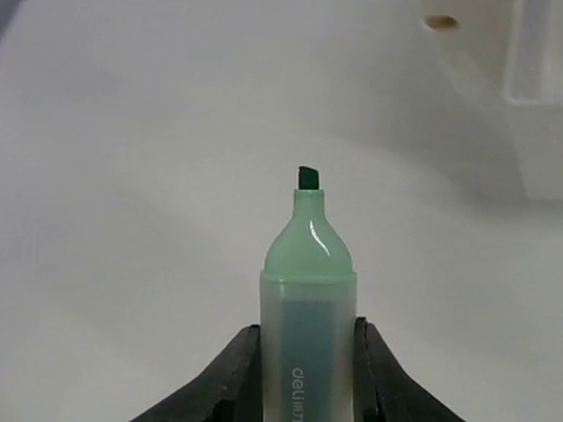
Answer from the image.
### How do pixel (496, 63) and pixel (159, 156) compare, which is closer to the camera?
Pixel (496, 63).

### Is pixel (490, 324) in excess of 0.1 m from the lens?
Yep.

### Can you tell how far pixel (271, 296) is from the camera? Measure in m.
Approximately 0.139 m.

